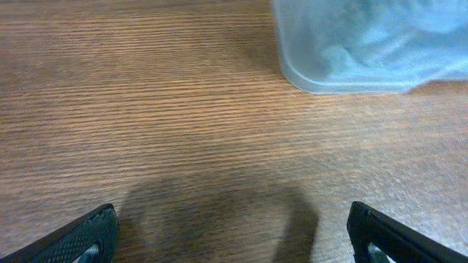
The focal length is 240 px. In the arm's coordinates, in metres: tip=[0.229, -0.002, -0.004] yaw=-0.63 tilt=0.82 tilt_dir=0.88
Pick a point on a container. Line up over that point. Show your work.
Container: pixel (361, 46)
Where the gripper would land: (230, 216)
Error right in the picture ≈ 0.049 m
Error up in the picture ≈ 0.063 m
Picture right, in the arm's axes = (cos(yaw), sin(yaw)) = (cos(-0.63), sin(-0.63)) = (0.808, -0.589)
Picture up, in the arm's axes = (-sin(yaw), cos(yaw)) = (0.589, 0.808)
Move = error right × picture right + error up × picture up = 0.049 × (0.808, -0.589) + 0.063 × (0.589, 0.808) = (0.077, 0.022) m
New position = tip + move = (0.229, -0.002) + (0.077, 0.022) = (0.306, 0.020) m
Distance to move = √(0.077² + 0.022²) = 0.080 m
Lined up before the move (within 0.02 m)? 0.080 ≥ 0.02, so no
